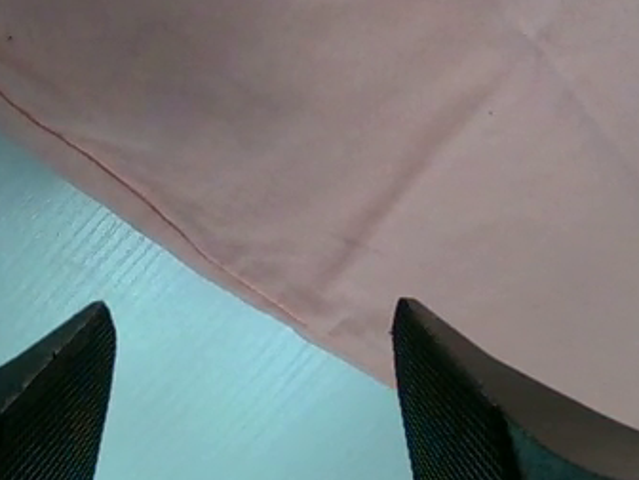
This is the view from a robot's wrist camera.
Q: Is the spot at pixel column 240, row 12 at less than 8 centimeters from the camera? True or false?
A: False
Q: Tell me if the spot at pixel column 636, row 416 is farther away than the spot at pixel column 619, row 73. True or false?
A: True
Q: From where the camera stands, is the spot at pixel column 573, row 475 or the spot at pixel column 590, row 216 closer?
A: spot at pixel column 573, row 475
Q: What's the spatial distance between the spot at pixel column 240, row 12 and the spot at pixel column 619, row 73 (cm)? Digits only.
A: 11.7
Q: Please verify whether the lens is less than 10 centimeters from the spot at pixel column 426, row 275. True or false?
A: False
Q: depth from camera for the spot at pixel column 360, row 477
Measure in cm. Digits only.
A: 25.7
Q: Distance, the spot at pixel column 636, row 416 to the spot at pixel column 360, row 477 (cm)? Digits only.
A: 11.7
